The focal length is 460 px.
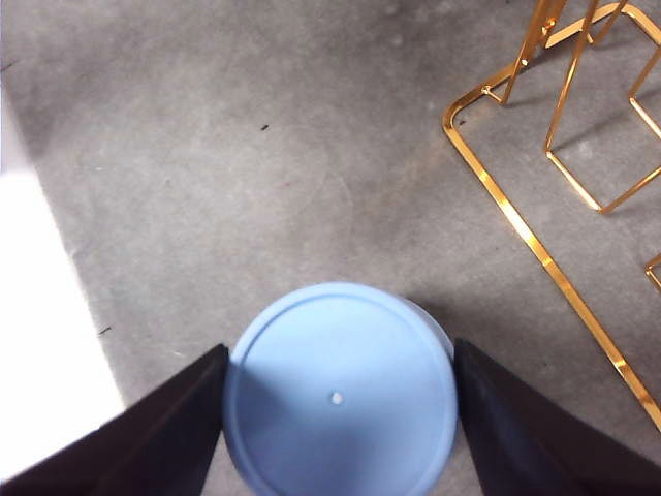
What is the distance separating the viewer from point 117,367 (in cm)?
27.8

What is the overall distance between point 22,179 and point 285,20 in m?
0.21

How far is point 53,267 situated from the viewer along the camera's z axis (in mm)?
302

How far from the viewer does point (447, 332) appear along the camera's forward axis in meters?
0.25

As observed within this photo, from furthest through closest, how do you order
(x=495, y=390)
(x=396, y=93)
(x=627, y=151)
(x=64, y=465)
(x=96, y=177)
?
(x=96, y=177)
(x=396, y=93)
(x=627, y=151)
(x=495, y=390)
(x=64, y=465)

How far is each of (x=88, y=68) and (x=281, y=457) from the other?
33.1 centimetres

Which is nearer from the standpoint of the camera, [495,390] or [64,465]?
[64,465]

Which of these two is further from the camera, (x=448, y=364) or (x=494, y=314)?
(x=494, y=314)

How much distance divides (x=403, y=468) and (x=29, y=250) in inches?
11.94

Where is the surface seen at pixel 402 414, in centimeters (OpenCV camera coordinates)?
(1.4, 3.8, 10.5)

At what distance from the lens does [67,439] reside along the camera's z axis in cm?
27.4

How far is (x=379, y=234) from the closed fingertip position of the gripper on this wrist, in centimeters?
15.1

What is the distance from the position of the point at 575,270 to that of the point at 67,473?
0.24 m

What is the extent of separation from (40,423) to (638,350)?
0.33 m

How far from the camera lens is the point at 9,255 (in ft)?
1.02

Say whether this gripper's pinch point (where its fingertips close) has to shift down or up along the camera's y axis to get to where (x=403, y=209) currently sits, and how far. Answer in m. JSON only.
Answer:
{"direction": "up", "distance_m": 0.051}

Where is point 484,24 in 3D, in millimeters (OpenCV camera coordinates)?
(89, -136, 286)

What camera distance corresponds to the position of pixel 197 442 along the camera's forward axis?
3.97 inches

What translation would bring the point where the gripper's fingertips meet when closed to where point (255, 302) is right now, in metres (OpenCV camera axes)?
(-0.050, 0.003, 0.149)

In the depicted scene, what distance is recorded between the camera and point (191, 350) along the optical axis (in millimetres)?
272

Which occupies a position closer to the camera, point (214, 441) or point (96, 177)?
point (214, 441)

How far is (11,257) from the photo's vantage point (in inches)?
12.18

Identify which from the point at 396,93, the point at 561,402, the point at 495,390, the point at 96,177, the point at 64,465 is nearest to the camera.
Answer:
the point at 64,465

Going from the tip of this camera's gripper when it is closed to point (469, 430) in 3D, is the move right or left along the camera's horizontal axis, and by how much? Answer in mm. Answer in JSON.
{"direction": "right", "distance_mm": 29}

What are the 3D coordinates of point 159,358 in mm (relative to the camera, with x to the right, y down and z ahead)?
(-105, 66, 275)

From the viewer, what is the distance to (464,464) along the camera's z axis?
233 millimetres

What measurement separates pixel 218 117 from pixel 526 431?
276 millimetres
